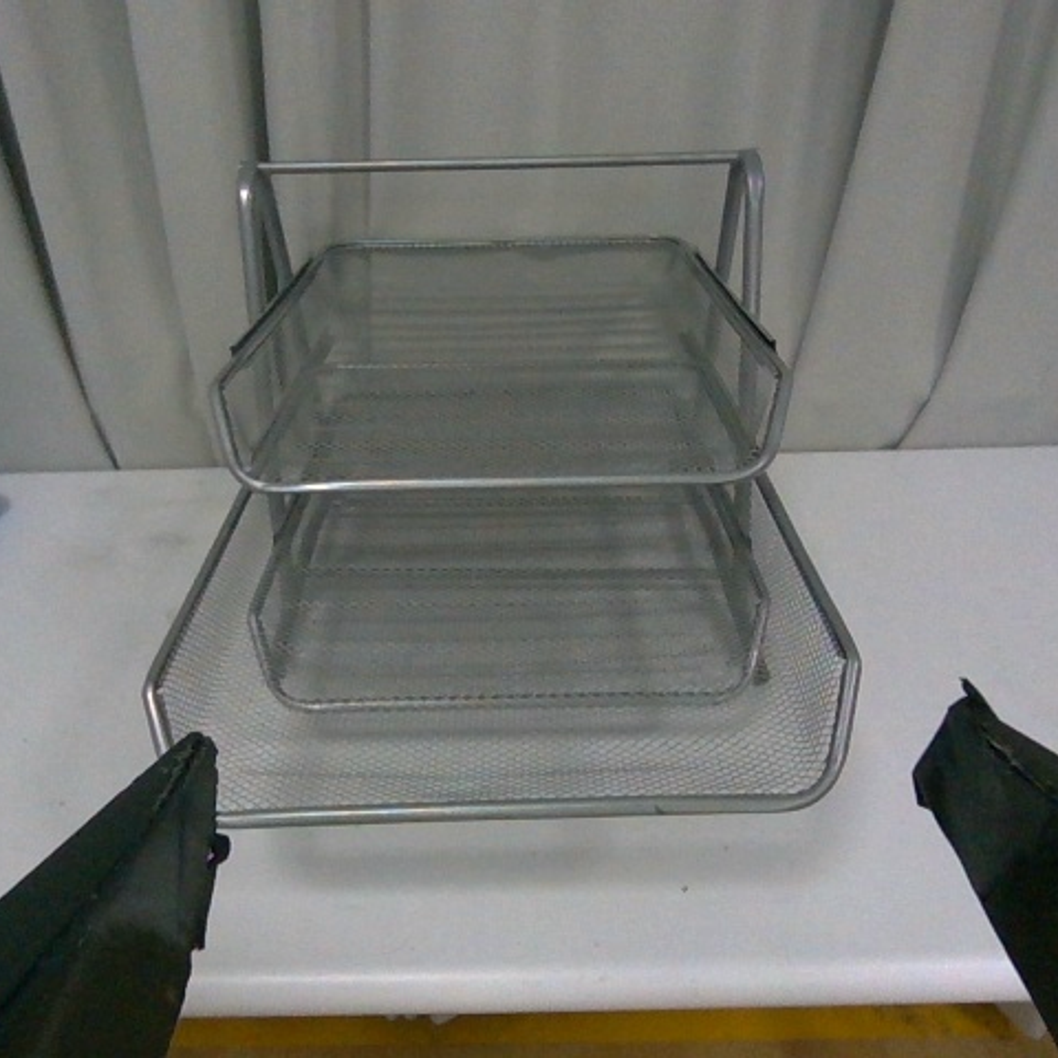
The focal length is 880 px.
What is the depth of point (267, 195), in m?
0.577
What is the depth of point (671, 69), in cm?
57.6
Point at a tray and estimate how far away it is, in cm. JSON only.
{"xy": [563, 362], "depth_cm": 68.8}
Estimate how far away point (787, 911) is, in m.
0.371
